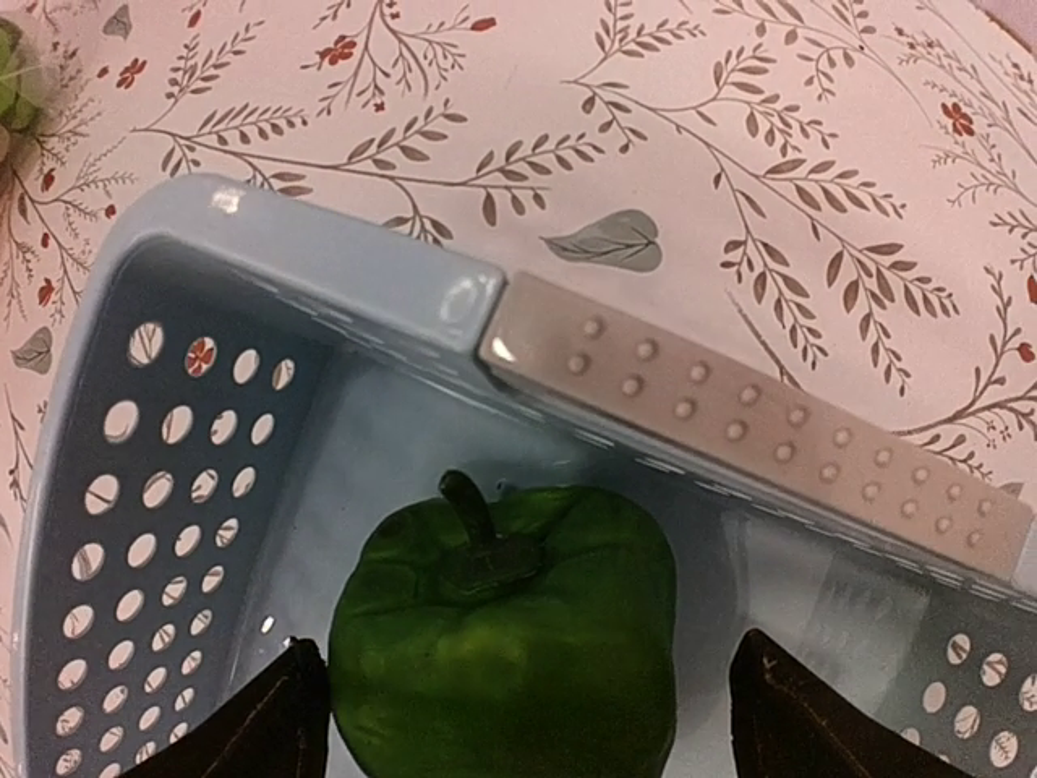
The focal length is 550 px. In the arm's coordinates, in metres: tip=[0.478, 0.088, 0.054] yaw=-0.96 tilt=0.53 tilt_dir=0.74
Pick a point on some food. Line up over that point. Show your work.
Food: at (503, 649)
Going straight down, the gripper lands at: (528, 667)
Gap right in the image ≈ -0.001 m
Gap up in the image ≈ 0.012 m
Image right, in the arm's axes = (cos(yaw), sin(yaw)) = (cos(-0.96), sin(-0.96)) = (0.574, -0.819)
Image up, in the arm's axes = (-sin(yaw), cos(yaw)) = (0.819, 0.574)
Move = gap right · image right + gap up · image up = -0.001 · (0.574, -0.819) + 0.012 · (0.819, 0.574) = (0.009, 0.008) m
Goal = tip + move = (0.478, 0.088) + (0.009, 0.008) = (0.487, 0.096) m
Distance to move = √(0.009² + 0.008²) = 0.012 m
Already lined up (within 0.02 m)? 0.012 < 0.02, so yes
